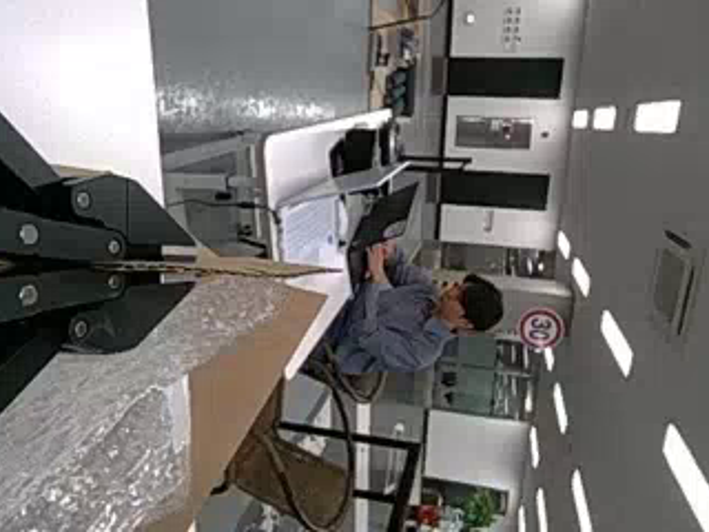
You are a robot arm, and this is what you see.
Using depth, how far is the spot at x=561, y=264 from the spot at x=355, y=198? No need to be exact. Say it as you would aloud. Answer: seven hundred eighty-eight centimetres
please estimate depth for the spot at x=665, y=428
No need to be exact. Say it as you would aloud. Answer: three hundred sixty-two centimetres
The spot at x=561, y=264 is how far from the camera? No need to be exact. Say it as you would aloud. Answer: eight hundred fifty-seven centimetres
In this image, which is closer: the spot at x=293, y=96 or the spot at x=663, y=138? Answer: the spot at x=293, y=96
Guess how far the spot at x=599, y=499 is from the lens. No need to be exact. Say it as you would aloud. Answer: five hundred twenty-two centimetres
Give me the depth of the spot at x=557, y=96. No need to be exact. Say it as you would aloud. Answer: eight hundred seventy-eight centimetres
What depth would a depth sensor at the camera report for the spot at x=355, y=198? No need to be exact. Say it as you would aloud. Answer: one hundred sixty-eight centimetres
